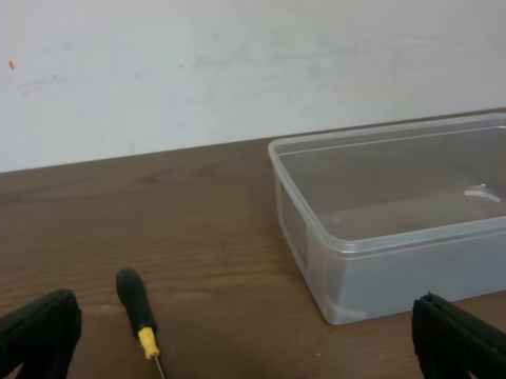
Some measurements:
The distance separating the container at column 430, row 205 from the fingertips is 16 inches.
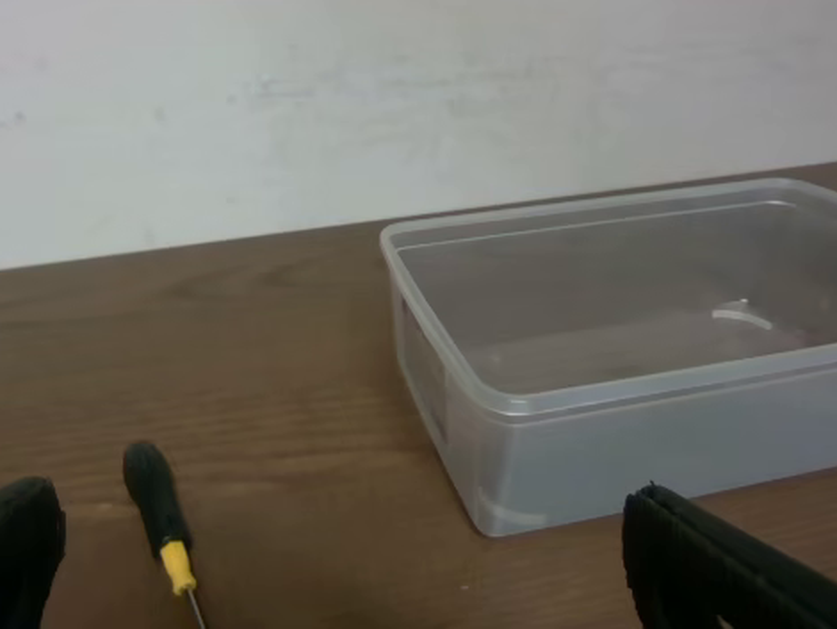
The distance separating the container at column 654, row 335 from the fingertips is 16 inches.
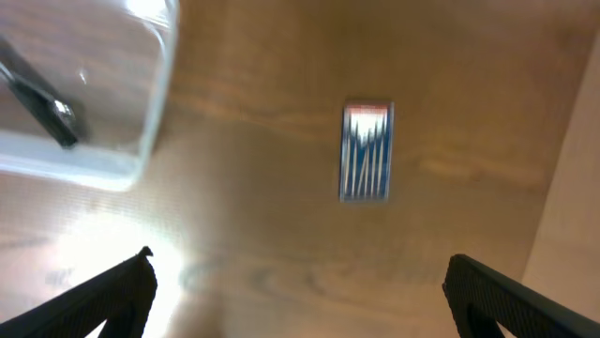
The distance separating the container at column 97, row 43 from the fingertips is 14 inches.
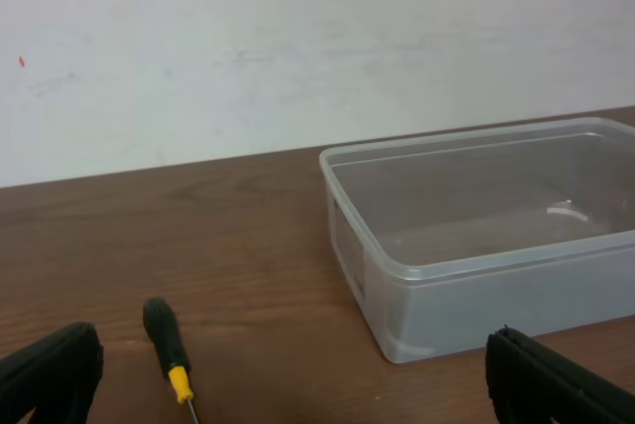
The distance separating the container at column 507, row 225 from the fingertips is 16 inches.
